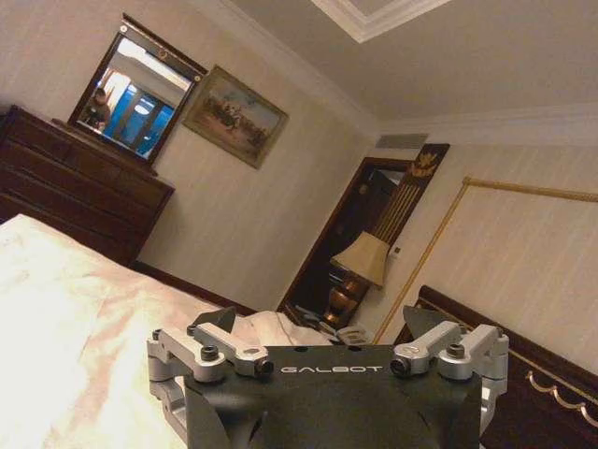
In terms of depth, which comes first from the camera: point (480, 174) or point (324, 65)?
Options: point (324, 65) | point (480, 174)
point (480, 174)
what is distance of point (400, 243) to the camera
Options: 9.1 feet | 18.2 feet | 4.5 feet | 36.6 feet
9.1 feet
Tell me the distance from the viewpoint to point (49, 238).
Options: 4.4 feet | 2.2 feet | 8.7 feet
4.4 feet
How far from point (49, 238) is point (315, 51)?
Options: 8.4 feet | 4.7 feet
8.4 feet
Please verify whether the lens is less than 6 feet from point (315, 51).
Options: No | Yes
No
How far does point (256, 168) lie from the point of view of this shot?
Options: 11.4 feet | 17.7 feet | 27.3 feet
11.4 feet
